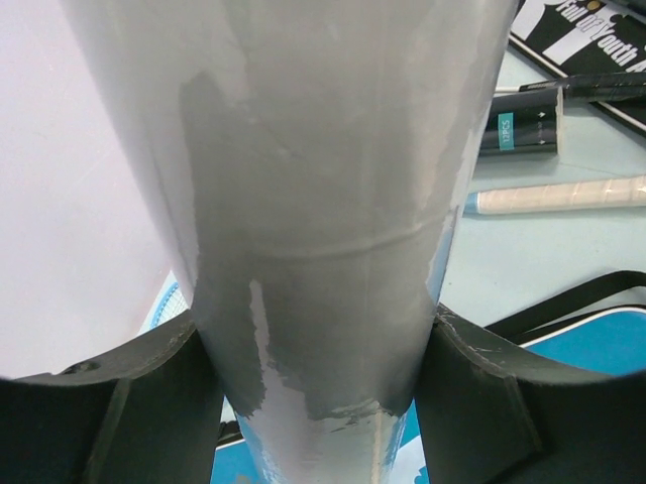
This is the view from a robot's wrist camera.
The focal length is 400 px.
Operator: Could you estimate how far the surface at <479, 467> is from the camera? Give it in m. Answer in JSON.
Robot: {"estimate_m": 0.079}
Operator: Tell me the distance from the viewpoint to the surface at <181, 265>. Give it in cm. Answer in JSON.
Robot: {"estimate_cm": 7.2}
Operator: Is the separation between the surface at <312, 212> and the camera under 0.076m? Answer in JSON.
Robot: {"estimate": true}
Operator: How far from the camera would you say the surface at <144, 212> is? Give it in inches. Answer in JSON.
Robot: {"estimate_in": 25.5}
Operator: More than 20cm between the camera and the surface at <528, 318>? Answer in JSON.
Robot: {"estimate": true}
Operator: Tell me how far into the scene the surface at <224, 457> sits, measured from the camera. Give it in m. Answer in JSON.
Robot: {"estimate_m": 0.492}
